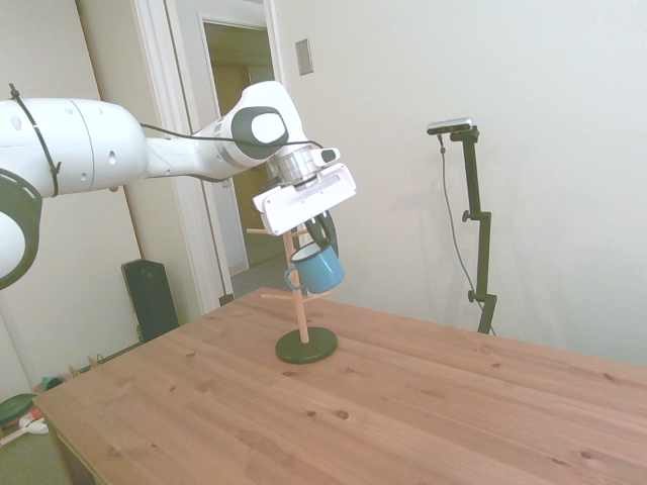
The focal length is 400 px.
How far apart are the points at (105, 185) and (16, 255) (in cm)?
15.0
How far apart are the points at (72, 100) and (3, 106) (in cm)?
6.6
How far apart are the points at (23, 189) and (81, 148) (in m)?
0.078
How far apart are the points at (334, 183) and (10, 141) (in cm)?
49.7
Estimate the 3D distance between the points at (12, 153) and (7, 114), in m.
0.041
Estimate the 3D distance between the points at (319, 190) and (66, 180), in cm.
41.8
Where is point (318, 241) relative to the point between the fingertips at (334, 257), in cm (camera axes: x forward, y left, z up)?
-1.6, 3.0, 3.0
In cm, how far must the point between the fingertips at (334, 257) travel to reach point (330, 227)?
6.1
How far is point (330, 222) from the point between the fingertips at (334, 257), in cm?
7.0
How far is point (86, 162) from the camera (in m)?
0.451
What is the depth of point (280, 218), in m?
0.721
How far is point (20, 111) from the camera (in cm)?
41.5
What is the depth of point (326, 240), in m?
0.773
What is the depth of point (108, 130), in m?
0.462
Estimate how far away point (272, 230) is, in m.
0.717
